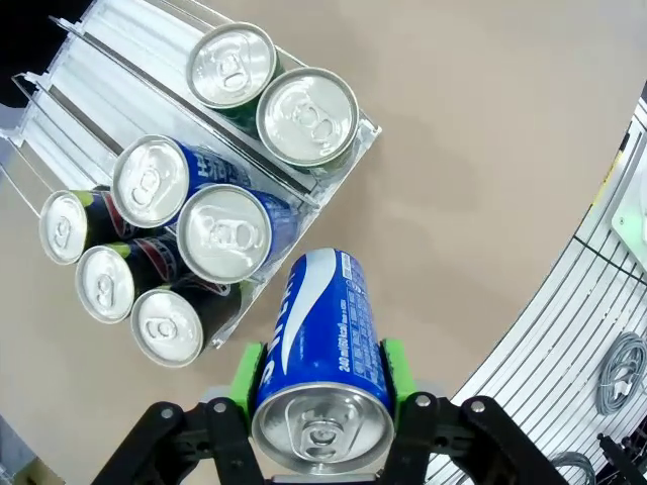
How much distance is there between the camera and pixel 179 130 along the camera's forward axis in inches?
12.40

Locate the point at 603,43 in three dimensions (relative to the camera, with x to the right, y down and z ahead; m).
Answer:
(0.325, -0.235, 0.285)

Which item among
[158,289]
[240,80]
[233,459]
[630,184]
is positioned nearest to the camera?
[233,459]

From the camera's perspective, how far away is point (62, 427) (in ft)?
1.221

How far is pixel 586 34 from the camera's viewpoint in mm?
286

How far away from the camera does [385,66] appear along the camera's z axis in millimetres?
305

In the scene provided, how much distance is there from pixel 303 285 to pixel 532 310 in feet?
1.395

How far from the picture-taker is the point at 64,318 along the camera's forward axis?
351 millimetres

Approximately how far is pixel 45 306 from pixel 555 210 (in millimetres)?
585

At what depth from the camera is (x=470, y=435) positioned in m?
0.093

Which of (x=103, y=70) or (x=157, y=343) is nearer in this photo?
(x=157, y=343)

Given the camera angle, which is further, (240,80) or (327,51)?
(327,51)

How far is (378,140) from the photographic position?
0.313m

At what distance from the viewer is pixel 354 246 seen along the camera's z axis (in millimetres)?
325

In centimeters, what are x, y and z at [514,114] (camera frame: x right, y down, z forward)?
(18.3, -12.6, 30.4)

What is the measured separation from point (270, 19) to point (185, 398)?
0.401 m

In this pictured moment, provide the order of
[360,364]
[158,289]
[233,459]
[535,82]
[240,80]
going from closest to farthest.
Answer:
[233,459]
[360,364]
[240,80]
[158,289]
[535,82]

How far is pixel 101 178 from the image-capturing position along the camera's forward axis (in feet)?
1.066

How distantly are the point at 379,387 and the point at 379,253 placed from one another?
8.63 inches

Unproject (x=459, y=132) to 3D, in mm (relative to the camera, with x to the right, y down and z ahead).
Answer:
(124, -103, 309)

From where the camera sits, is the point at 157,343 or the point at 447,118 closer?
the point at 157,343

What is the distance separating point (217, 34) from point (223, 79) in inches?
1.17

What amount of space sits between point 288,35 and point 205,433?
13.03 inches
